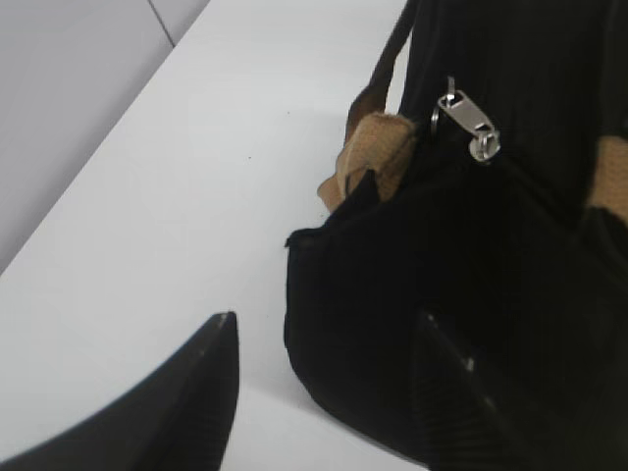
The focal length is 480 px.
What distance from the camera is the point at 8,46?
0.359 m

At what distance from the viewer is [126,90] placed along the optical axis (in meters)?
0.444

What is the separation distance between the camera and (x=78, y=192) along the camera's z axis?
38.2 centimetres

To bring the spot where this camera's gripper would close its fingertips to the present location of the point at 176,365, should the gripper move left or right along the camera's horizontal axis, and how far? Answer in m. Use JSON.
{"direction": "left", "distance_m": 0.029}

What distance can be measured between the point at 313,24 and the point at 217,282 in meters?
0.256

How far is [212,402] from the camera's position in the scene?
0.314 ft

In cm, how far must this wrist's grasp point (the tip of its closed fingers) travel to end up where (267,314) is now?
18.5

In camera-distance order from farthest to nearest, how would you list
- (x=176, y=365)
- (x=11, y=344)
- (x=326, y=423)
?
1. (x=11, y=344)
2. (x=326, y=423)
3. (x=176, y=365)

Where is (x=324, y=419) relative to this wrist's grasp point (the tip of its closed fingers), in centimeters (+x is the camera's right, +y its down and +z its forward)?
(0.2, 7.3, 13.9)

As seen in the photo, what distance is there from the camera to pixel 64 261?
0.347 metres

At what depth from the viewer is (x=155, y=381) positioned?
85mm

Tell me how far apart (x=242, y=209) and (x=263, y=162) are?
43mm

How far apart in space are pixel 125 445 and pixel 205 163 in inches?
12.86

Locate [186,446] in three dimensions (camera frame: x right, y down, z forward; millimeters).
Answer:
(-21, 37, 80)

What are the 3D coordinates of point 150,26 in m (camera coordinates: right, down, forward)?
(-0.157, -0.185, 0.459)

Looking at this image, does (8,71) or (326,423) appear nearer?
(326,423)

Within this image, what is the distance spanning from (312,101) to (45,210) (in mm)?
234

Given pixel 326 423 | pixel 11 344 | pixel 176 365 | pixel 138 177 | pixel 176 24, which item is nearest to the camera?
pixel 176 365

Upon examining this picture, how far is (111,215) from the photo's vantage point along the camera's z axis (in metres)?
0.366

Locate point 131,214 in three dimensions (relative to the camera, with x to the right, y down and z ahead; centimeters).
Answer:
(-13.9, -0.6, 36.4)

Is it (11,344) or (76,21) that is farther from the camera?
(76,21)

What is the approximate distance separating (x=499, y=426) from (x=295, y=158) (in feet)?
0.993

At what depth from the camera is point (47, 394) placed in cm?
29.2

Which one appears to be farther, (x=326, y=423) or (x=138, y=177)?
(x=138, y=177)

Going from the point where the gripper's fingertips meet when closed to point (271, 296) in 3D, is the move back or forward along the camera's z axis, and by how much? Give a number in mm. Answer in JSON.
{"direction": "forward", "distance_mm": 187}

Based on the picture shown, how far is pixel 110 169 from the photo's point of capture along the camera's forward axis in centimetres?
39.2

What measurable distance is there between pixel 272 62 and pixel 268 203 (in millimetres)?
148
